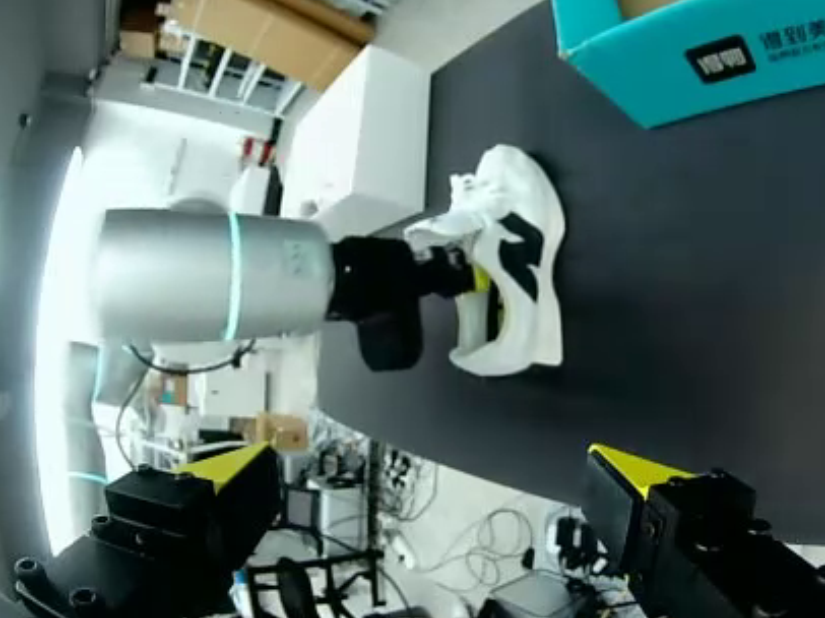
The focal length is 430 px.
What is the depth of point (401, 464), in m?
1.965
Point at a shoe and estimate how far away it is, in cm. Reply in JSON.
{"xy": [504, 218], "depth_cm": 47.7}
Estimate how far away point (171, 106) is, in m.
4.237
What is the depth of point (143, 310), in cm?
24.0
